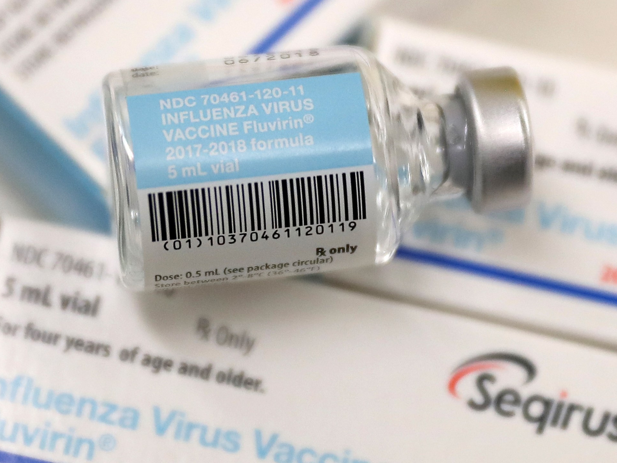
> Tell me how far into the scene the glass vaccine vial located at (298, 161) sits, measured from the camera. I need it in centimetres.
8.7
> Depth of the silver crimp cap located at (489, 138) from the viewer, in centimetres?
9.2
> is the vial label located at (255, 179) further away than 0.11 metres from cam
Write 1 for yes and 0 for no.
0
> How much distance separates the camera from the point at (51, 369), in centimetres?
9.6
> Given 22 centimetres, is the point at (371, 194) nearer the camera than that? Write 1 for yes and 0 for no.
1
